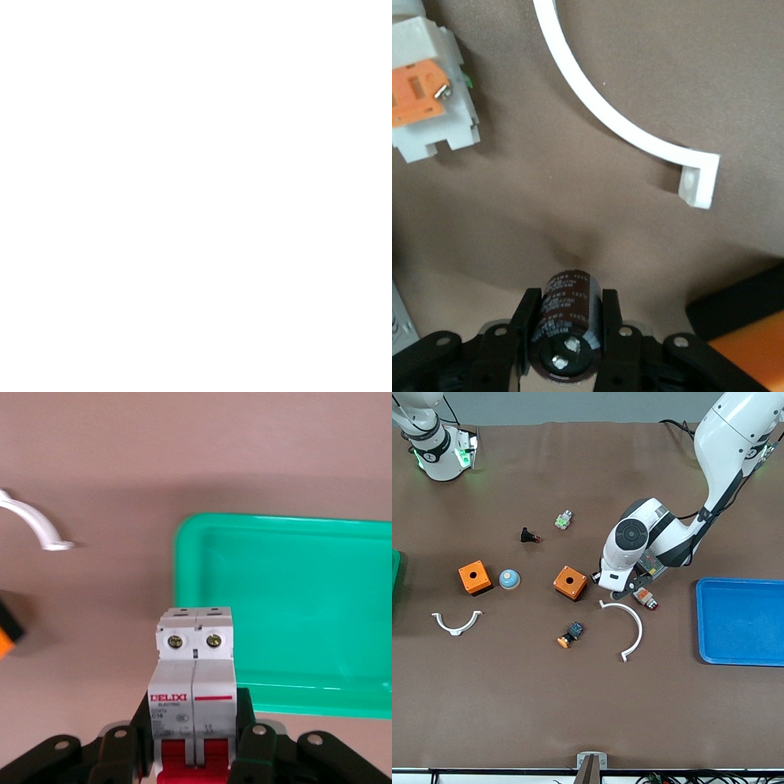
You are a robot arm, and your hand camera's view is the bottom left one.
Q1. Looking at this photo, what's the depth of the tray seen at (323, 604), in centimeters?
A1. Around 38.9 cm.

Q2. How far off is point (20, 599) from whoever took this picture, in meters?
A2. Roughly 0.433 m from the viewpoint.

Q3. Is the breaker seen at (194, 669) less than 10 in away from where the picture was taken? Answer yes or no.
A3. yes

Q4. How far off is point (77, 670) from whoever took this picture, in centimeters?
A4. Close to 46.9 cm.

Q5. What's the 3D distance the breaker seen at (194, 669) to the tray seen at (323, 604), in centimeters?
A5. Roughly 30.1 cm in a straight line.

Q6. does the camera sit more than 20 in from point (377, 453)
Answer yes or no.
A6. no

